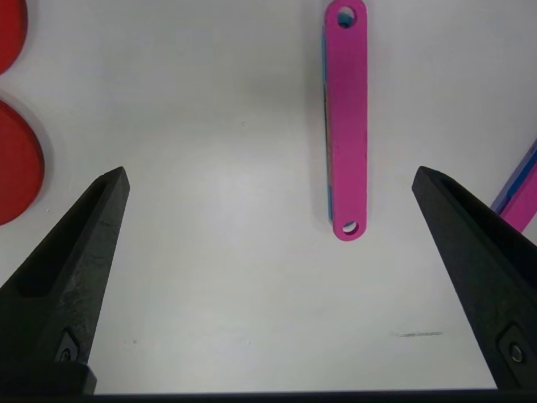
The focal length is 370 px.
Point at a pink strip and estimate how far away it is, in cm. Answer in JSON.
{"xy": [347, 67], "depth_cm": 18.0}
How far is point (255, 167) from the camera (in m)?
0.20
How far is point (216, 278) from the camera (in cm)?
23.0
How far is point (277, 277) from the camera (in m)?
0.24
